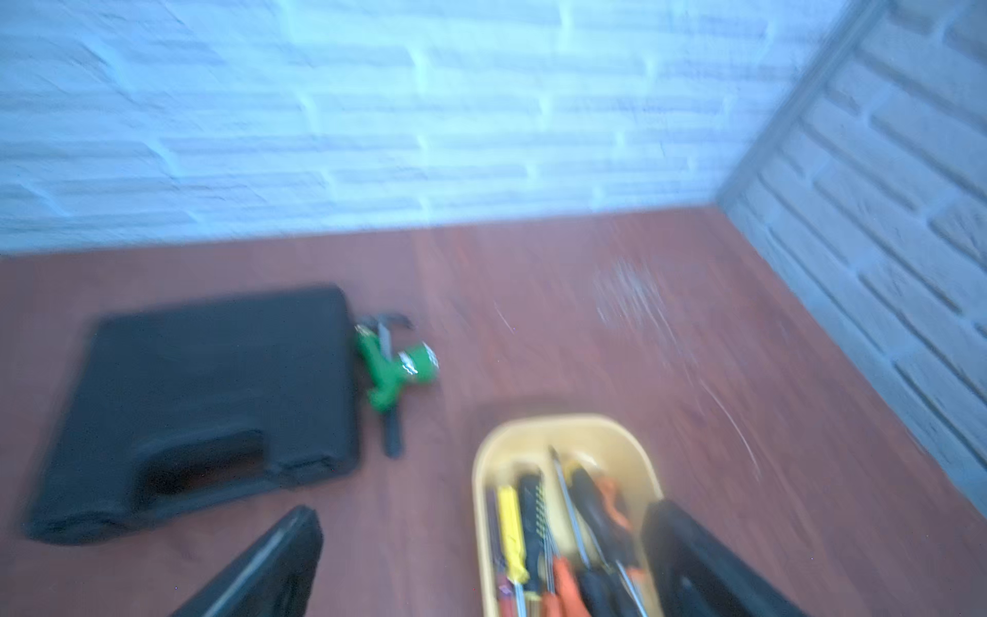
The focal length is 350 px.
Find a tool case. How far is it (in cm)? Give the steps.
Pixel: (211, 414)
Edge pixels: (170, 308), (201, 507)
Apparent size = √((201 - 170)² + (507 - 308)²) = 201 px
Physical size ≈ 18.8 cm
Distance from the camera = focal length × physical size / apparent size = 350 × 18.8 / 201 = 32.7 cm
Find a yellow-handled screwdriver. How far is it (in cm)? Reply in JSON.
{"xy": [512, 541], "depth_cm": 30.5}
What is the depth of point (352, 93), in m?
0.434
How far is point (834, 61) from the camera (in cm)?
50.7
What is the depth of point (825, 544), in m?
0.353
